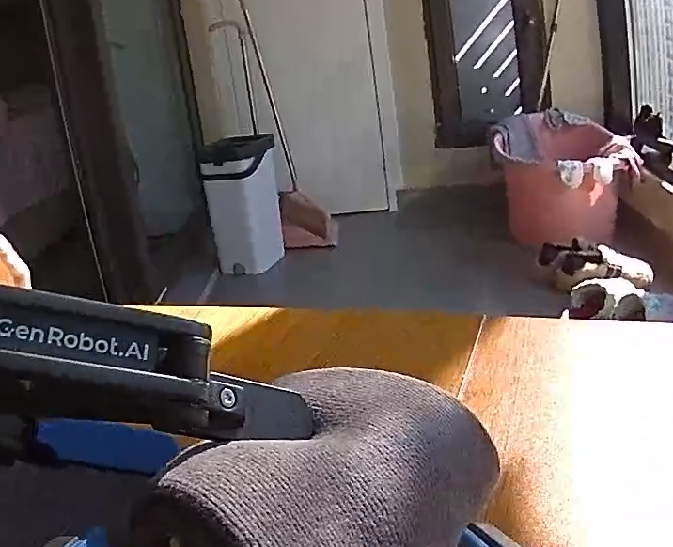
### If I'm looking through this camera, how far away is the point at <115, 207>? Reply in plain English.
Maybe 5 ft.

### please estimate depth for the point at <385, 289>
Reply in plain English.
Estimated at 6 ft.

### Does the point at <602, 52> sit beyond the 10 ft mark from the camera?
No

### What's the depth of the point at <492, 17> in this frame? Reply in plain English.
Approximately 7 ft.

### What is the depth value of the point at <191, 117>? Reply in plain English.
Around 7 ft.

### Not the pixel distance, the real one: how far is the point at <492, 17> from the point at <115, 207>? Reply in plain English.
About 5 ft apart.

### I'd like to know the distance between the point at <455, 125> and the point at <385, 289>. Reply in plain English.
Roughly 3 ft.

